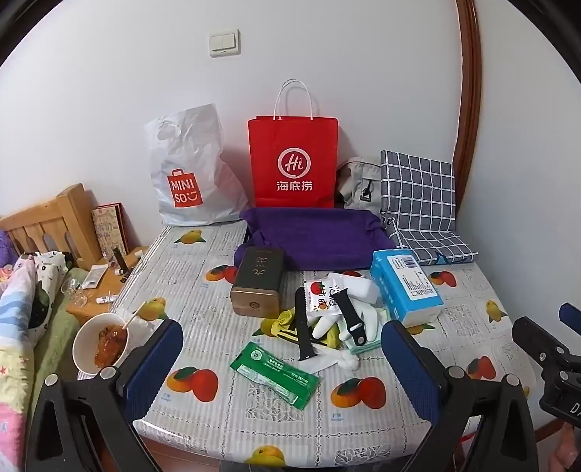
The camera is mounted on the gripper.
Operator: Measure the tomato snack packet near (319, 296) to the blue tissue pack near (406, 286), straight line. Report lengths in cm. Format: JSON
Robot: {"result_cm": 16.0}
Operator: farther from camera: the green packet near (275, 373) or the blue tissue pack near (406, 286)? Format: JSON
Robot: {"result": "blue tissue pack"}
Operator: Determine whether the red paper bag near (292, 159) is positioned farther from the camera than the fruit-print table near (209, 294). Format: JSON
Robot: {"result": true}
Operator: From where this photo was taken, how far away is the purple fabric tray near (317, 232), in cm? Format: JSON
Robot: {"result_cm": 60.6}
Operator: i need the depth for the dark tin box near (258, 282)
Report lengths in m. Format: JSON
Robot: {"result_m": 0.375}
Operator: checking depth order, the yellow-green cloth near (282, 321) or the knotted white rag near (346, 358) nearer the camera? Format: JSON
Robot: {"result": "knotted white rag"}
